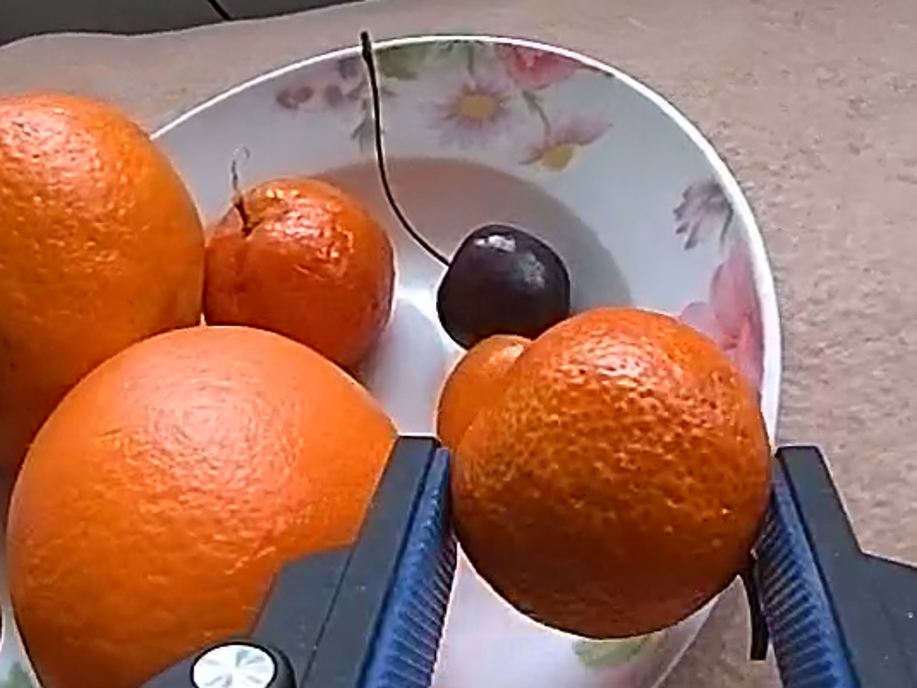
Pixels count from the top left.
> If a scanner read the photo column by column starting from the right, which would it reach first: the tangerine at x=613, y=470 or the small mandarin at x=297, y=266?
The tangerine.
> Dragging both straight at the camera, does the tangerine at x=613, y=470 reach it after the dark cherry at x=502, y=280?
No.
> If this photo were flipped horizontally, left to right, would the tangerine at x=613, y=470 be on the right or left side of the small mandarin at x=297, y=266?
Left.
> In which direction, left or right, would the flowered white plate at x=725, y=220 travel across the frame if it were brought toward the middle?
Left.
